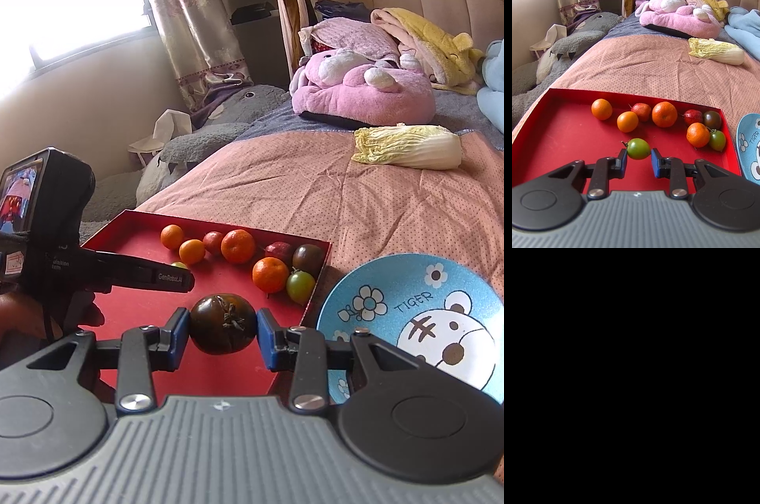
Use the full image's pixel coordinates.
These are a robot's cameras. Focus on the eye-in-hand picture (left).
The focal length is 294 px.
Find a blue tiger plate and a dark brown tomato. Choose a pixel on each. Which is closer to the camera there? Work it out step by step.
Blue tiger plate: pixel (420, 314), depth ≈ 24.2 cm
Dark brown tomato: pixel (222, 323), depth ≈ 12.6 cm
Compare the depths: 12.6 < 24.2
Answer: dark brown tomato
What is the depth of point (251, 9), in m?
1.342
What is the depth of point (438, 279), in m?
0.252
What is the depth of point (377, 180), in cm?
42.0
